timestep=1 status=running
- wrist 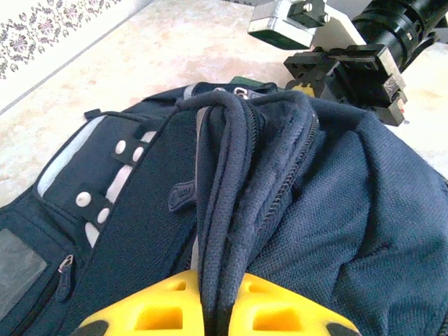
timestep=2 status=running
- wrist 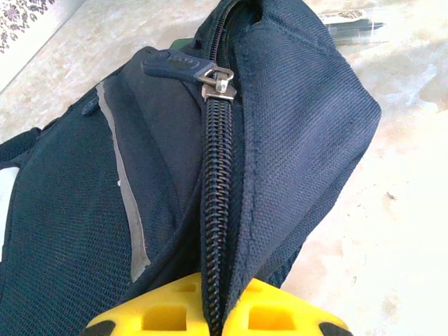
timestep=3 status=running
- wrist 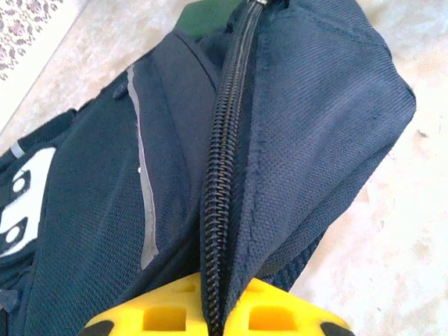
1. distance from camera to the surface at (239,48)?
around 10.3 centimeters
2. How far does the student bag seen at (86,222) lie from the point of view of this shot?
around 16.6 centimeters
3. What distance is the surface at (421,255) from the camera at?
around 18.0 centimeters
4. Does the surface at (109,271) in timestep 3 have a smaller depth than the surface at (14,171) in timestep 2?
yes
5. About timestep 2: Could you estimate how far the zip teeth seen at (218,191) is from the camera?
around 7.3 centimeters
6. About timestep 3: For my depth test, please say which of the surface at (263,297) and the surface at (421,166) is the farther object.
the surface at (421,166)
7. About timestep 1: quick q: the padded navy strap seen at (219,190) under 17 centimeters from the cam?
yes
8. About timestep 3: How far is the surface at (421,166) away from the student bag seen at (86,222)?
around 21.2 centimeters
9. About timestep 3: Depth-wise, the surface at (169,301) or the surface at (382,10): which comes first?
the surface at (169,301)
